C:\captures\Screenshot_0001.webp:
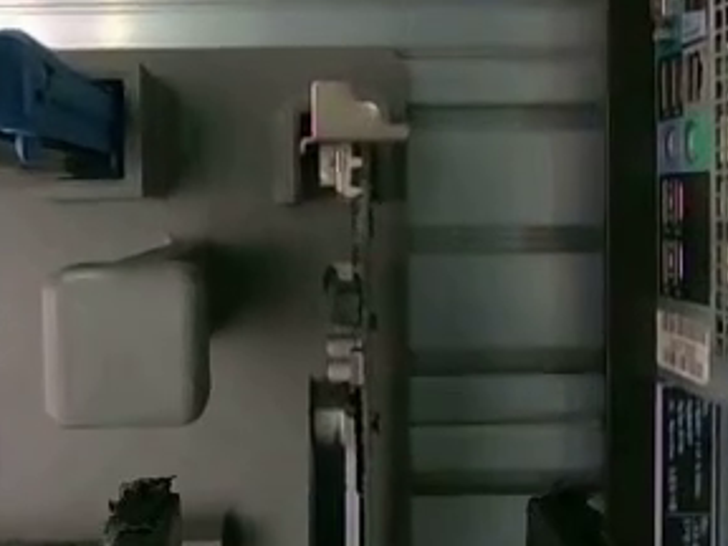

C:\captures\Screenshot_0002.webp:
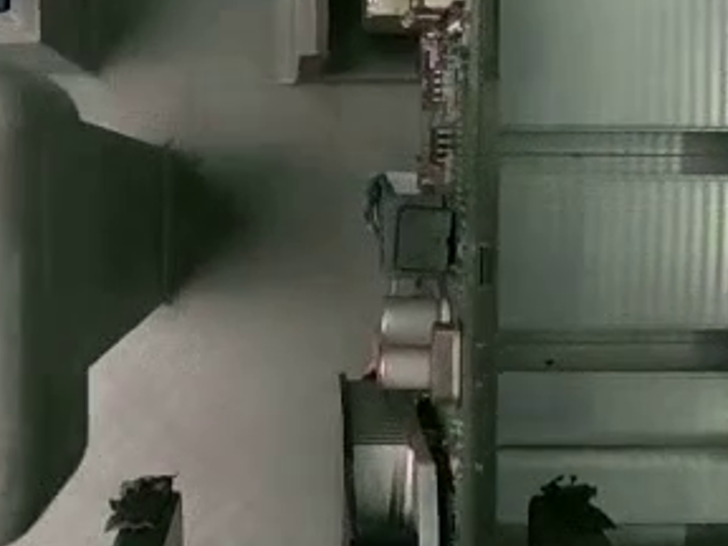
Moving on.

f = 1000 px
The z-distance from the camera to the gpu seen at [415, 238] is 12 cm.
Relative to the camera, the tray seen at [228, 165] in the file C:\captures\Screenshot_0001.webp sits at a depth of 31 cm.
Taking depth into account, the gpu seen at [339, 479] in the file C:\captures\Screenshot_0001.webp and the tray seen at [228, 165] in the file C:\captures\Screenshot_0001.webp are 11 cm apart.
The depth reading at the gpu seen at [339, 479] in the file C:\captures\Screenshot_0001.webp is 25 cm.
